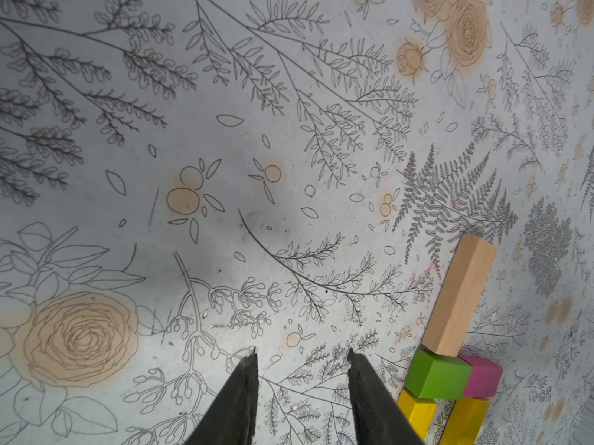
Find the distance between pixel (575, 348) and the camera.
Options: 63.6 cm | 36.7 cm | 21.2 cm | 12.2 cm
36.7 cm
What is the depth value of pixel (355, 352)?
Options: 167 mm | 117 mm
167 mm
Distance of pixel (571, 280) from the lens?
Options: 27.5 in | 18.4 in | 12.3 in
12.3 in
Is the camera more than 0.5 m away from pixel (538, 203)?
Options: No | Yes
No
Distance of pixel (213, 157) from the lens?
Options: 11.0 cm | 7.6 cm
11.0 cm
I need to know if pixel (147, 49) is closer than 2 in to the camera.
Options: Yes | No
No
